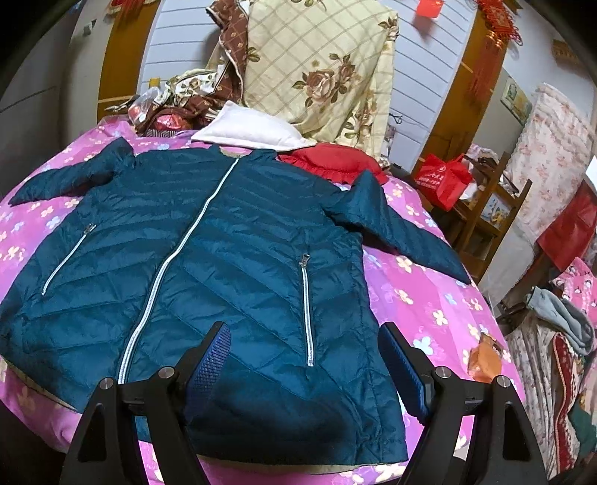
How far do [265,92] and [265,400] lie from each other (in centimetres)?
117.6

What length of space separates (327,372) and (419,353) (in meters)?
0.162

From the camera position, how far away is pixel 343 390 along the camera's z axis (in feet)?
0.676

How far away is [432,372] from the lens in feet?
0.222

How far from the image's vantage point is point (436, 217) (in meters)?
1.164

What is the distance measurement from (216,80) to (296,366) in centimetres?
115.5

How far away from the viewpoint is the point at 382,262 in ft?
1.435

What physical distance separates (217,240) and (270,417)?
23.0 cm

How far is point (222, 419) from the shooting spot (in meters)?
0.150

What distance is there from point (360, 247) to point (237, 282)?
0.233 meters

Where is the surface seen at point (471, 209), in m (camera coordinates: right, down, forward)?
(0.938, -0.307, 0.981)

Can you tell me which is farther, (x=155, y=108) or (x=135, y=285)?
(x=155, y=108)

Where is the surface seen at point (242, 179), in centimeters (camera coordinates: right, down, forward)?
(-13.0, -19.2, 48.1)

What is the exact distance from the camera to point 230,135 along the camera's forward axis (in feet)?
2.219

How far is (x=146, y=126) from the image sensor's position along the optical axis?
696mm

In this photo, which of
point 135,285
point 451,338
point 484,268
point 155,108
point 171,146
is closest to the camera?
point 135,285

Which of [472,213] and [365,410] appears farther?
[472,213]

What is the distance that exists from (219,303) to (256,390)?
0.324ft

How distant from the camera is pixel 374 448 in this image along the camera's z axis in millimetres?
155

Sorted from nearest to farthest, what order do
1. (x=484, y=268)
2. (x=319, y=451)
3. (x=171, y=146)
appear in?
(x=319, y=451) < (x=171, y=146) < (x=484, y=268)

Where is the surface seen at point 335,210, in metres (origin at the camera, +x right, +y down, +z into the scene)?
(0.067, -0.104, 0.433)

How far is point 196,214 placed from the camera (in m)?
0.344

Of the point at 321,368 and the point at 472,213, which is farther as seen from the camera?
the point at 472,213
